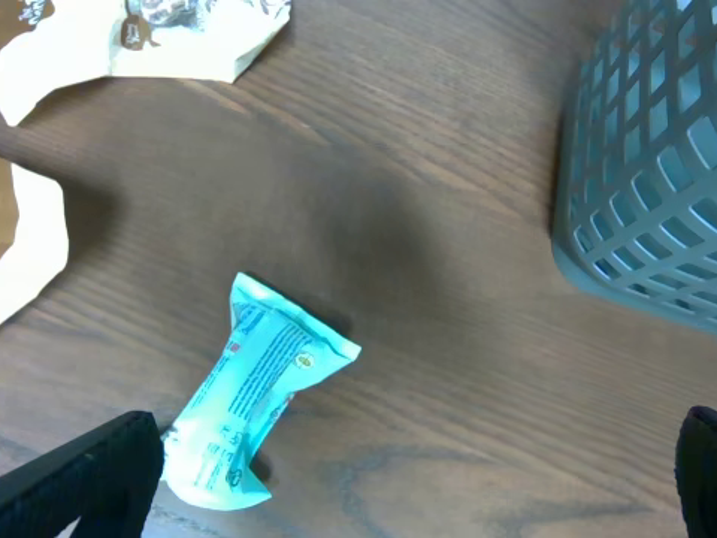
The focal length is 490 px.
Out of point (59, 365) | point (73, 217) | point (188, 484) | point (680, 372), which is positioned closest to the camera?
point (188, 484)

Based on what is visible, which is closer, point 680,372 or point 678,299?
point 678,299

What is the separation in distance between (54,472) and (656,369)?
385mm

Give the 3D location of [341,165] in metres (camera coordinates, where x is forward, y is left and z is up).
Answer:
(0.359, 0.012, 0.076)

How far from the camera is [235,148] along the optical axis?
347 mm

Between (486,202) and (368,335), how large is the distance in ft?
0.47

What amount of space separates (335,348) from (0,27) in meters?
0.29

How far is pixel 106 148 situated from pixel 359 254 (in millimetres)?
180

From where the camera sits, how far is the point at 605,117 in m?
0.31

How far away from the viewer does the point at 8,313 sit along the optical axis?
10.61 inches

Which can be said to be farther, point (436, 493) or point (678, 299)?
point (678, 299)

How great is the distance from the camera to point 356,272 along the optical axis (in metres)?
0.33

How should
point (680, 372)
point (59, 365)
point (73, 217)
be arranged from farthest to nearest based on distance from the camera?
point (680, 372) > point (73, 217) > point (59, 365)

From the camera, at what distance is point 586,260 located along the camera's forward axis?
318 millimetres

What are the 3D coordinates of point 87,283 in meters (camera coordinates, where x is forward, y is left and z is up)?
(0.295, 0.159, -0.008)

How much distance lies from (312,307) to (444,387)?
0.10m

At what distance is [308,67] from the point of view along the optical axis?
38.6 centimetres

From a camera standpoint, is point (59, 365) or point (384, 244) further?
point (384, 244)

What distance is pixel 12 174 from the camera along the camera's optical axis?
26.1 cm

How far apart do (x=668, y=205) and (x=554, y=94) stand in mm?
230

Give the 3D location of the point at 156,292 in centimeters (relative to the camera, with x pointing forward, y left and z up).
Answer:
(30.1, 12.2, -1.4)

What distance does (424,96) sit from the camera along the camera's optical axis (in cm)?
39.8

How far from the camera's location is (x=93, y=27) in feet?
1.06
